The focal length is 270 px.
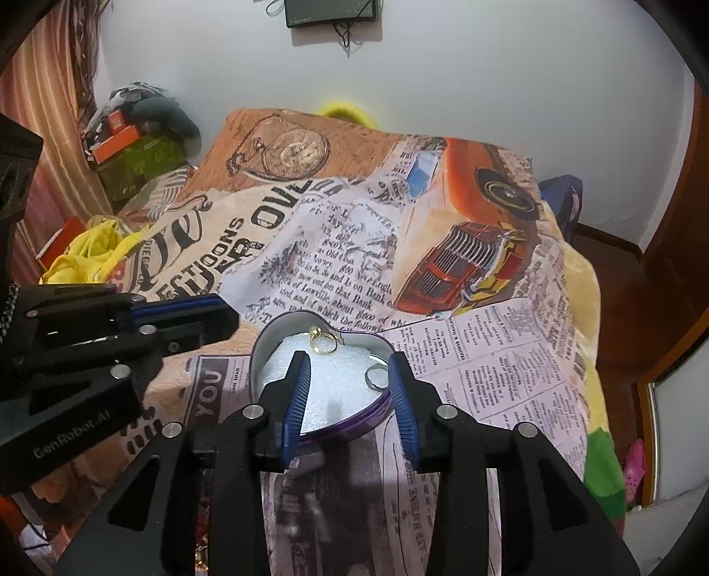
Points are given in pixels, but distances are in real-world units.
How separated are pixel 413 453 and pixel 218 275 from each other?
23.0 centimetres

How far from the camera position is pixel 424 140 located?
0.604 meters

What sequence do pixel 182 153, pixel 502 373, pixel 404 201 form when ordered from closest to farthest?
pixel 502 373
pixel 404 201
pixel 182 153

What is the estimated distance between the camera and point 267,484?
0.135m

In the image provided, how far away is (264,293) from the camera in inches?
9.59

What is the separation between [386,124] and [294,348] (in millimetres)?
1270

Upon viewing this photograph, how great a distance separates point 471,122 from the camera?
3.242 feet

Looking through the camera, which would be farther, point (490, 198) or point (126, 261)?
point (490, 198)

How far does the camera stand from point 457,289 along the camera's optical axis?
0.243m

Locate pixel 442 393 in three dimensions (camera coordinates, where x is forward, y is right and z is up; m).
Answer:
(0.176, 0.068, -0.071)

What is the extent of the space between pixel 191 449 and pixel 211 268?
24.7 cm

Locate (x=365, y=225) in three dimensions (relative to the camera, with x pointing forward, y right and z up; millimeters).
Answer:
(274, 20, 69)

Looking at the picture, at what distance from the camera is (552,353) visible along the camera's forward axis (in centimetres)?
18.4

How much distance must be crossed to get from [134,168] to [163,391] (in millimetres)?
1511

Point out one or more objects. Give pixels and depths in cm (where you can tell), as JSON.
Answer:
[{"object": "black panel", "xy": [333, 13]}, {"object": "silver ring", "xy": [375, 377]}, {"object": "blanket", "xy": [336, 247], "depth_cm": 26.1}, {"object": "heart-shaped tin", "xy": [262, 354], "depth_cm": 18.3}, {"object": "gold ring", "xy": [323, 342]}]

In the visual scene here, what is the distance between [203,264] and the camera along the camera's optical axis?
10.81 inches

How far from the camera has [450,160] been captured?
51.0 cm

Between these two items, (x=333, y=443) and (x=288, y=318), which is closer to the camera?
(x=333, y=443)
